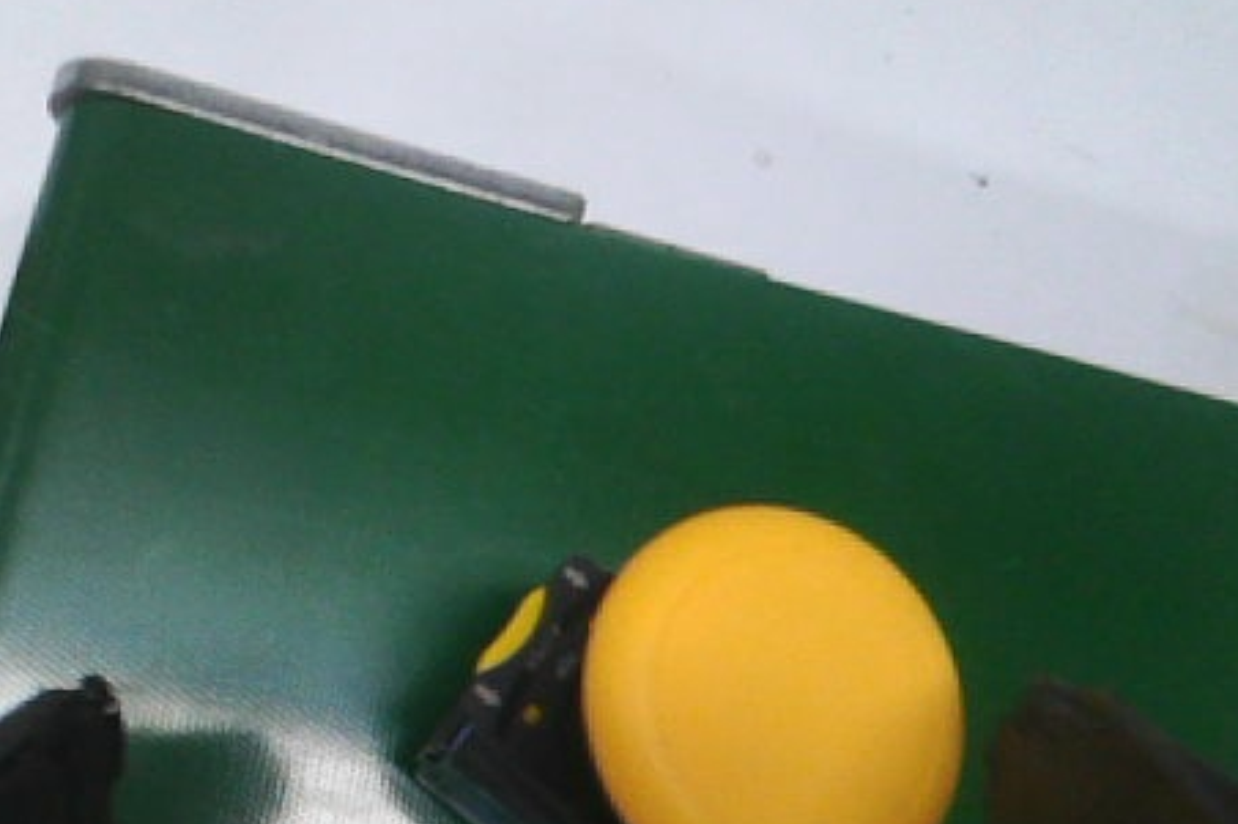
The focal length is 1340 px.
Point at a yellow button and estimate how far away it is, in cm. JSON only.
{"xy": [771, 669], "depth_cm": 12.6}
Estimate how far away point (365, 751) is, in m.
0.188
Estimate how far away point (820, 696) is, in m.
0.126
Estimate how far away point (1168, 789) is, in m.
0.086
